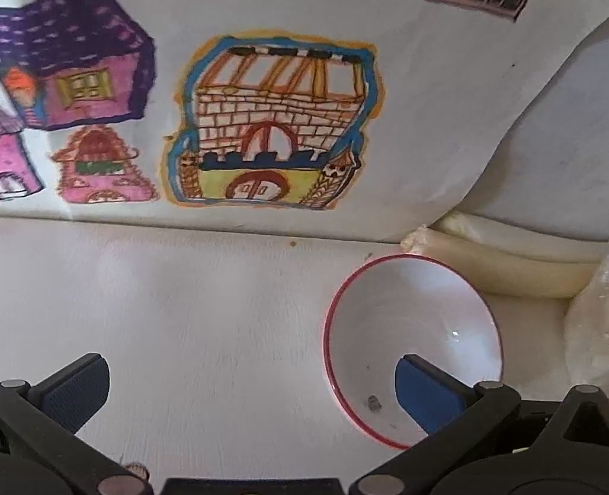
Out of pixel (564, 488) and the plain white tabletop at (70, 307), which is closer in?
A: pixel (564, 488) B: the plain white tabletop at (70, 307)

A: pixel (564, 488)

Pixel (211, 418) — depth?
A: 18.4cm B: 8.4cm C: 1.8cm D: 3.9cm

A: 18.4cm

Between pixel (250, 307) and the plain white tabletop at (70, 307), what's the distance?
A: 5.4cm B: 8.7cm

B: 8.7cm

